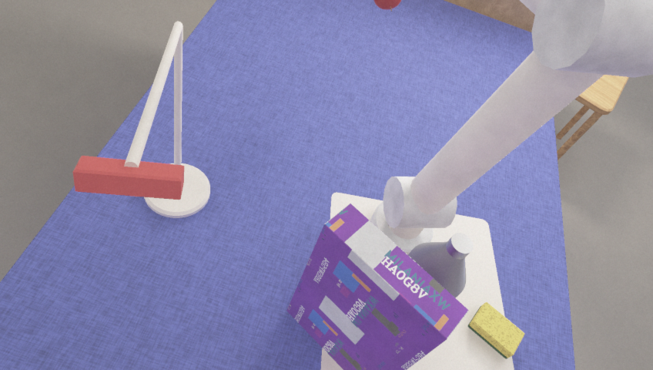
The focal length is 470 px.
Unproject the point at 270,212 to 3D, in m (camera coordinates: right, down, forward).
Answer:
(-0.110, 0.054, 0.932)

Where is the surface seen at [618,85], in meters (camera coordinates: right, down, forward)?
(1.119, -0.382, 1.809)

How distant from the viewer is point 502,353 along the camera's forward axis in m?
0.860

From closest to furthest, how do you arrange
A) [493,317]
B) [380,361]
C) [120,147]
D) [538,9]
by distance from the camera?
1. [538,9]
2. [380,361]
3. [493,317]
4. [120,147]

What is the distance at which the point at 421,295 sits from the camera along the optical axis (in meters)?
0.564

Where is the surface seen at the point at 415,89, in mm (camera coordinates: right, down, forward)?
(237, -253, 1259)

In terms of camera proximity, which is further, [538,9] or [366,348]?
[366,348]

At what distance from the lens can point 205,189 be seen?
0.907m

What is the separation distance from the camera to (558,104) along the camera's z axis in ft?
1.796

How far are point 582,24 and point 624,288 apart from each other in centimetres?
174.0

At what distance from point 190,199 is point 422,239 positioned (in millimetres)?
454

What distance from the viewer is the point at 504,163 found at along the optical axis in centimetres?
117.1

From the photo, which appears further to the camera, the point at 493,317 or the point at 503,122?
the point at 493,317

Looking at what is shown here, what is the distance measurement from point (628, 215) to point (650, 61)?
6.281ft

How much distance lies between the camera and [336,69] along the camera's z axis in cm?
123.2

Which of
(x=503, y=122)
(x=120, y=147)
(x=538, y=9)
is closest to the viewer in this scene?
(x=538, y=9)

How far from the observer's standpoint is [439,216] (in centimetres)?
85.2

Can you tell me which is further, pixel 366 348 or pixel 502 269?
pixel 502 269

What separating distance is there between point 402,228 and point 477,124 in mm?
315

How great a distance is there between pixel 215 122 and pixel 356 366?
58.7 centimetres

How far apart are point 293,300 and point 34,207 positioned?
3.641 ft

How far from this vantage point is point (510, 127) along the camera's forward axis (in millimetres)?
600

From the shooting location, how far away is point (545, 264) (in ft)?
3.327
